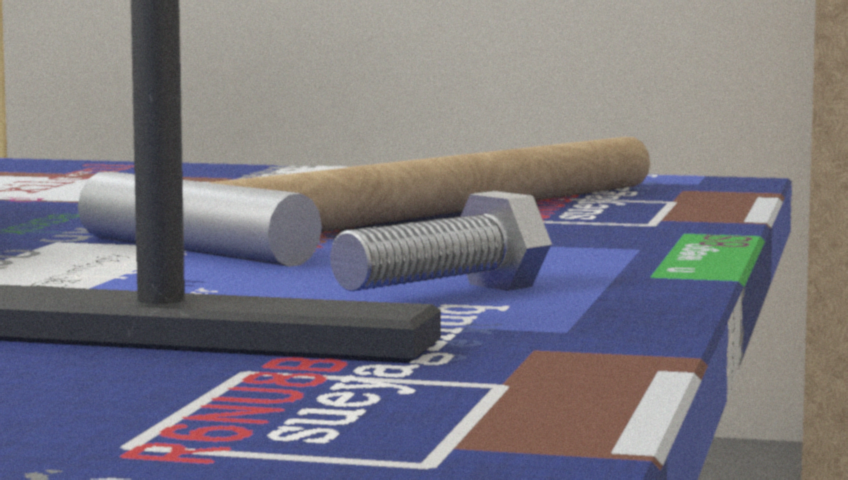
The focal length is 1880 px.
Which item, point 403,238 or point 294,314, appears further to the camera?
point 403,238

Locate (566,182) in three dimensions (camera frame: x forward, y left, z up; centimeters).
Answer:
(87.0, -6.6, 2.7)

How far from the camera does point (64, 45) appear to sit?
3150 mm

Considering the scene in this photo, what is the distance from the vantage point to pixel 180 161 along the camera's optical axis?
1.764 feet

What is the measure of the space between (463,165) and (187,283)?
20.5 cm

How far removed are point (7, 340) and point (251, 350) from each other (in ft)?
0.247

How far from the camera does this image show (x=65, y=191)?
0.914 m

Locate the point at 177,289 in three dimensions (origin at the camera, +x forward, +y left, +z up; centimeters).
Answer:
(54.1, 7.1, -1.4)

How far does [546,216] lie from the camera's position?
822mm

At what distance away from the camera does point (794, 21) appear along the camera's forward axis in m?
2.884

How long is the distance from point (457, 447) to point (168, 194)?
0.149m

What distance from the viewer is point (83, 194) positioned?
2.441 ft

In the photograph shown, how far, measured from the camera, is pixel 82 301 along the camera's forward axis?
54.3 cm

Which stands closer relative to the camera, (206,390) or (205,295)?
(206,390)

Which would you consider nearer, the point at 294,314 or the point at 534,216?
the point at 294,314

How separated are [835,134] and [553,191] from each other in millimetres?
1818

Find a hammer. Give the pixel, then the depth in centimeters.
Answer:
(359, 196), 76.7 centimeters

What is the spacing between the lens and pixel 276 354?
52.4cm
